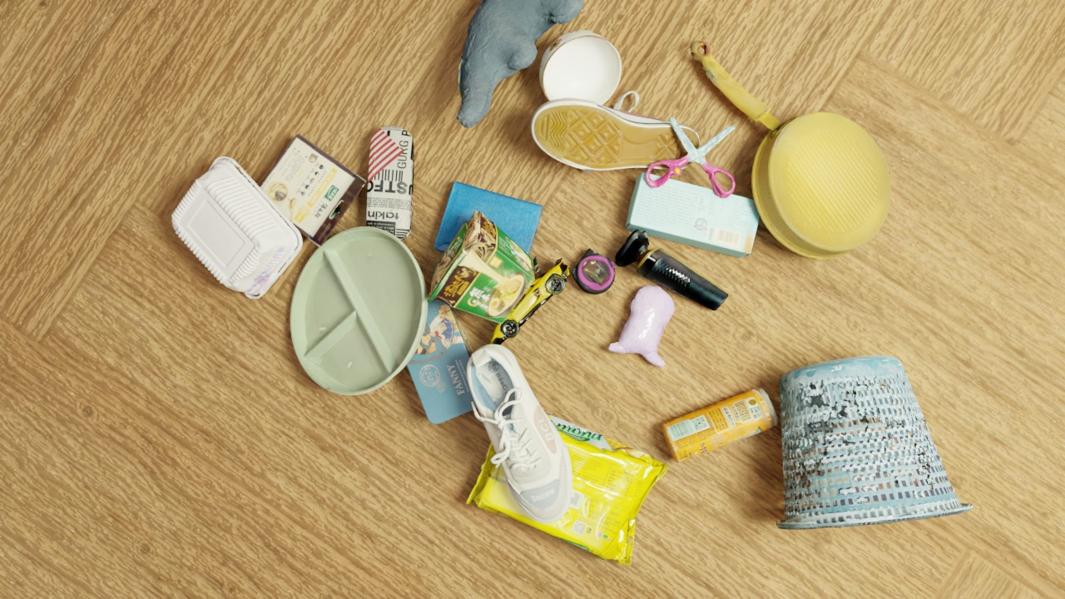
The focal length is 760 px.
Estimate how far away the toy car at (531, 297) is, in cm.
104.5
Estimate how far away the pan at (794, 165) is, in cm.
103.3
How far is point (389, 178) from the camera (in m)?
1.037
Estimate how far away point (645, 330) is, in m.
1.035
